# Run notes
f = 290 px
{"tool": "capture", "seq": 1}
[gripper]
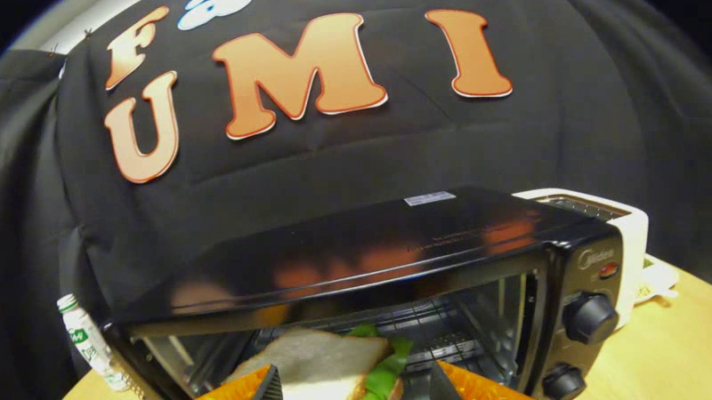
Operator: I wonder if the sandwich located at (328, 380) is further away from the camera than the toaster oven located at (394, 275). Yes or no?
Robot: yes
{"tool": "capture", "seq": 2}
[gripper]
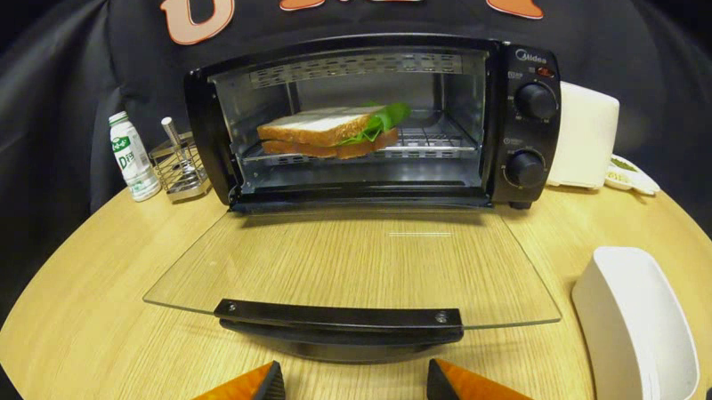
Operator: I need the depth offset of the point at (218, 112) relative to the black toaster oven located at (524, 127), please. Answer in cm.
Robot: 3.2
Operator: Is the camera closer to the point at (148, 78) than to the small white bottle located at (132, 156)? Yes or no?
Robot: no
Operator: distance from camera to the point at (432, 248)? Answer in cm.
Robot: 23.0
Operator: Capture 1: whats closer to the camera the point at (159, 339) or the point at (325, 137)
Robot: point at (159, 339)
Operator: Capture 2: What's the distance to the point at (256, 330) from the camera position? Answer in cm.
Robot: 13.2
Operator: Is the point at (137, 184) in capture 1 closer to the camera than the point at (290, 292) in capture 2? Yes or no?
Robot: no
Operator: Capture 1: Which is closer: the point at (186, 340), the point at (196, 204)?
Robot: point at (186, 340)
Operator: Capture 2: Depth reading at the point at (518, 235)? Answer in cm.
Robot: 23.7
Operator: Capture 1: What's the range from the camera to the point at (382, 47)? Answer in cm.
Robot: 53.8
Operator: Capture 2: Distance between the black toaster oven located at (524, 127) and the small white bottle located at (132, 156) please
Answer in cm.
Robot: 52.7
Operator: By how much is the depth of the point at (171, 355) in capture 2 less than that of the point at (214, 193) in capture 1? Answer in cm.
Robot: 41.4
